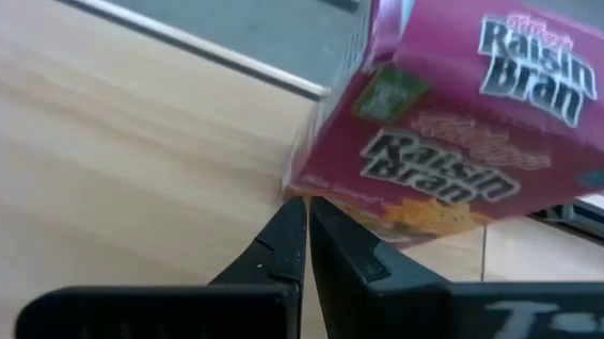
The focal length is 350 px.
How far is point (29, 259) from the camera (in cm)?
15.2
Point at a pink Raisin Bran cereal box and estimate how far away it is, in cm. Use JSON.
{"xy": [461, 134], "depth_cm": 8.8}
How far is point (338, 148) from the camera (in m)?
0.11
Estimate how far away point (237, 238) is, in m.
0.17
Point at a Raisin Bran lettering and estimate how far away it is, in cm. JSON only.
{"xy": [537, 74], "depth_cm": 7.7}
